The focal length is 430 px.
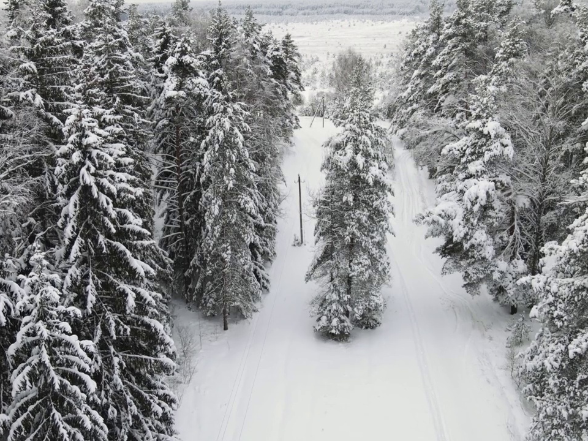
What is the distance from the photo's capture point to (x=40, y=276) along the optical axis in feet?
29.0

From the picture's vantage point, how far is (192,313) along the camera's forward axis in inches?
921

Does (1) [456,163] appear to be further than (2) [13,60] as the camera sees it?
Yes

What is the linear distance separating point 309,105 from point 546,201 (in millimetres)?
60927

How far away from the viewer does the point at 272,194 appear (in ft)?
89.3

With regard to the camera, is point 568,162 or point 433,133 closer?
point 568,162

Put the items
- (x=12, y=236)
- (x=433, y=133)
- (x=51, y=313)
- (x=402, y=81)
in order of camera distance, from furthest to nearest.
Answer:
1. (x=402, y=81)
2. (x=433, y=133)
3. (x=12, y=236)
4. (x=51, y=313)

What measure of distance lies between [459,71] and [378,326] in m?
19.6

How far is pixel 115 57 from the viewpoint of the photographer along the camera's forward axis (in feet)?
56.1

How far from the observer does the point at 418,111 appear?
36.0m

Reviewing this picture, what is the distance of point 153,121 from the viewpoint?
2063cm

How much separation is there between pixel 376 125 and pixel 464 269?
7636mm

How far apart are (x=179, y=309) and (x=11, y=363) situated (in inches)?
579

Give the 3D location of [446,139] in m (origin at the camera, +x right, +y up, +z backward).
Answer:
(9.33, 4.98, -26.59)

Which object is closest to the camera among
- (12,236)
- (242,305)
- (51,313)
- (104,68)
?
(51,313)

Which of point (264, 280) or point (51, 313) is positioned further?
point (264, 280)

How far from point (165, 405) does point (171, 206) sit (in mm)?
12566

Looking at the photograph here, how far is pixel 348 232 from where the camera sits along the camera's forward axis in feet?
64.1

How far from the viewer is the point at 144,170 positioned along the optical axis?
17.4 meters

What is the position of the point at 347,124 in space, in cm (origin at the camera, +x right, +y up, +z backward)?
(230, 413, -1853)

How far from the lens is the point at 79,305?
11591 mm

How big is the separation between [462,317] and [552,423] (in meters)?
9.66

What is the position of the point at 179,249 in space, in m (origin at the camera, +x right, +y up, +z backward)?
(-6.05, -1.53, -22.34)
